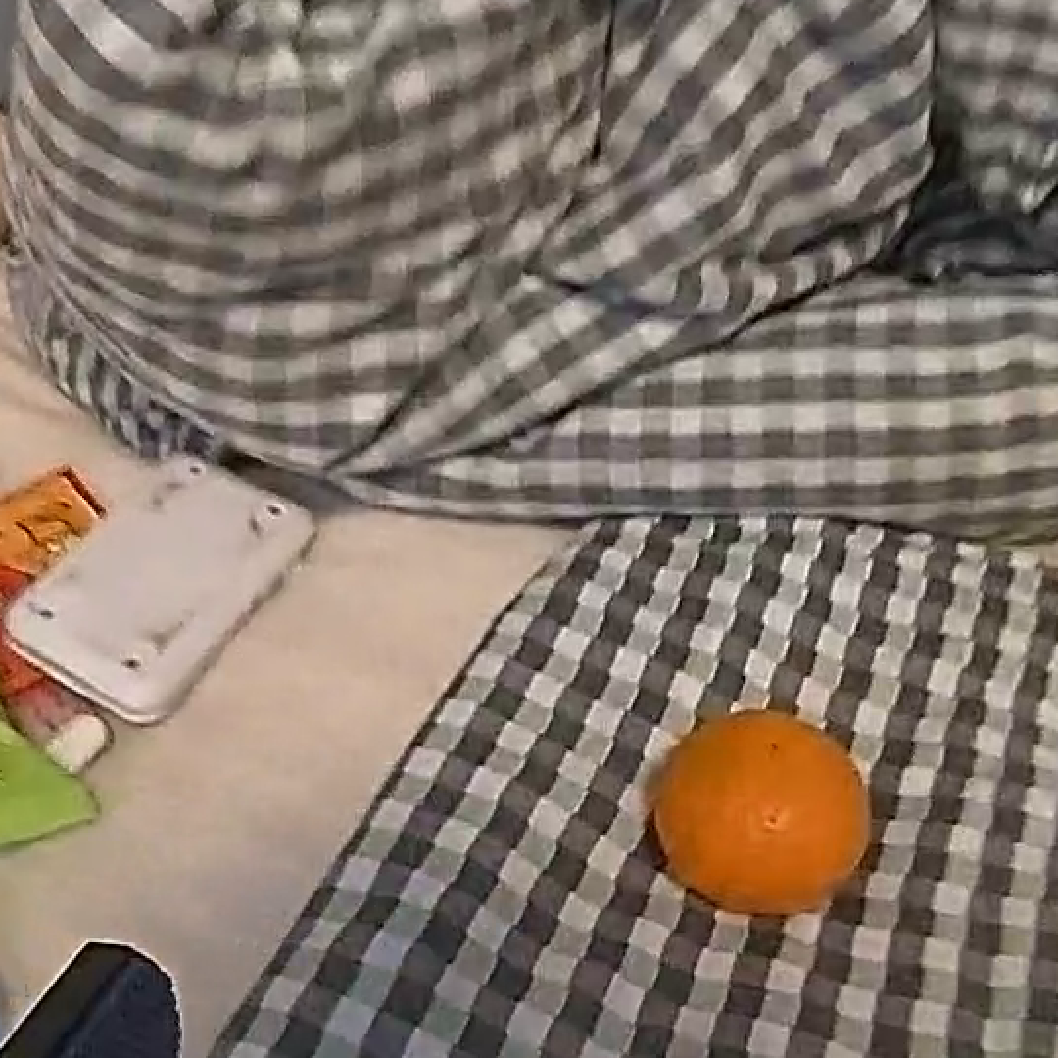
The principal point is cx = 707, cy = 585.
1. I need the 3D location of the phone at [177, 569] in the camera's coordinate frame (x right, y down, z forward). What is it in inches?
-6.4, -0.6, 14.8
